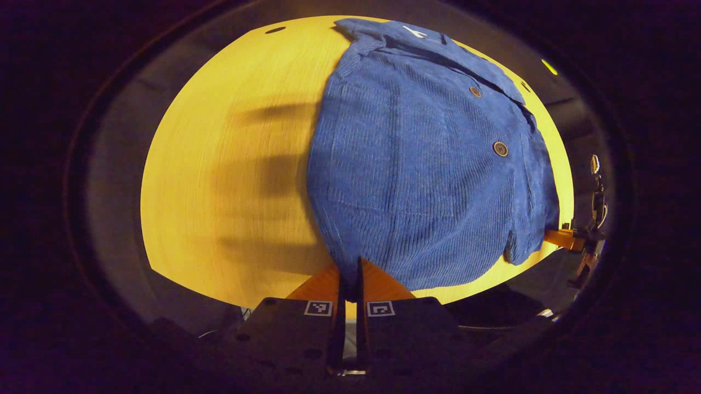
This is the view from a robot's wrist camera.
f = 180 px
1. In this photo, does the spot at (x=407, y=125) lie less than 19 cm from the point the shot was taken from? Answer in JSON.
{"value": true}
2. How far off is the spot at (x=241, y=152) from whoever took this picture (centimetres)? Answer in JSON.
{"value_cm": 12.9}
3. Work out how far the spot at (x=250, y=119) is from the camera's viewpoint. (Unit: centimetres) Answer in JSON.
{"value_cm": 12.9}
